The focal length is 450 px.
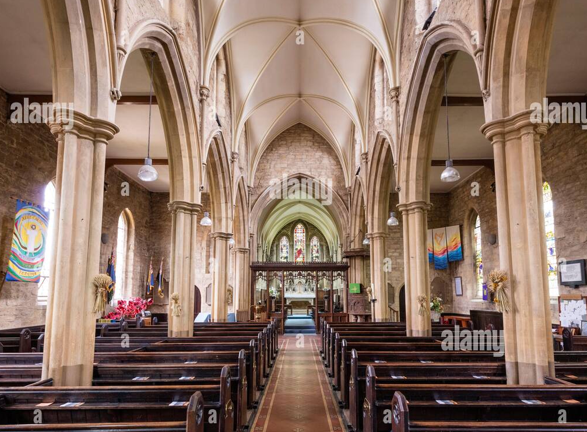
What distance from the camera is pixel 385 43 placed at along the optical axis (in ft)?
38.2

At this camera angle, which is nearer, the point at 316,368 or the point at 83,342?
the point at 83,342

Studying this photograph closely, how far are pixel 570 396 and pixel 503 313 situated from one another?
1.71m

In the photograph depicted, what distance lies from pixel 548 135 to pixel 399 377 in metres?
8.97

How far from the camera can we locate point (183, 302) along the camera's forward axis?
10.1 metres

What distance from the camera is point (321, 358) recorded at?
1177 cm

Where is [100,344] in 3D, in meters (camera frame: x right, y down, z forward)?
(-3.80, 2.53, 8.90)

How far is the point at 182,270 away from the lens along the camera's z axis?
33.3 ft

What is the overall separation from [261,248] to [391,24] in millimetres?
20054

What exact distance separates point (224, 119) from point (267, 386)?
9.44 metres

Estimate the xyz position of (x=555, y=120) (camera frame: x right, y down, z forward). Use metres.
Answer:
(6.42, -2.32, 10.86)

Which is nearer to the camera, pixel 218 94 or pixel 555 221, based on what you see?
pixel 555 221

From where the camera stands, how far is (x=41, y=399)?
3.94 meters

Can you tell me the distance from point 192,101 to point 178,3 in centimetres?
207

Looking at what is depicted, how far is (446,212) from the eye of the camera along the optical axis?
20.5 metres

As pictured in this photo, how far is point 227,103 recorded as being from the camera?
15.5 meters

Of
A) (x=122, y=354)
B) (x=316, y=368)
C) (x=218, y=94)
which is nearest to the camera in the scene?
(x=122, y=354)

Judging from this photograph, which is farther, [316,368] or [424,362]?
[316,368]

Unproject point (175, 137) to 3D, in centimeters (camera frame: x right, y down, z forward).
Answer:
(-266, -177, 1018)

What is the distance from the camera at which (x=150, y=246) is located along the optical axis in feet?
67.9

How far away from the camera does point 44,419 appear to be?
148 inches

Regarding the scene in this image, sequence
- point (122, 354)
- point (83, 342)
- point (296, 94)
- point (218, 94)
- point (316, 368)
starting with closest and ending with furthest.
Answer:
point (83, 342) → point (122, 354) → point (316, 368) → point (218, 94) → point (296, 94)

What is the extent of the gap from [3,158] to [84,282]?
21.4 ft
